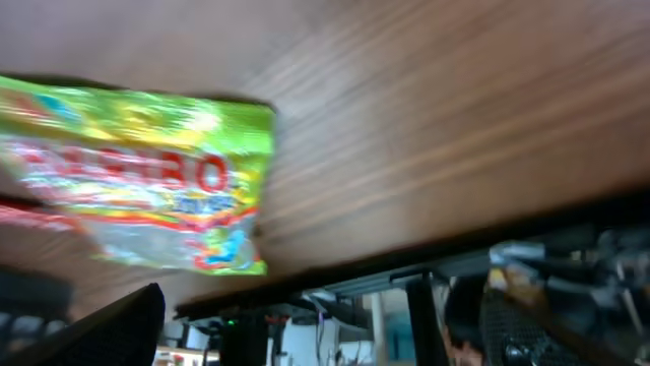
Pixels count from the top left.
Q: tool tip to the colourful candy bag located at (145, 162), in tool frame
A: Seen from the gripper's frame, the fingertips reach the colourful candy bag by moving 0.090 m left, 0.011 m up and 0.084 m forward.
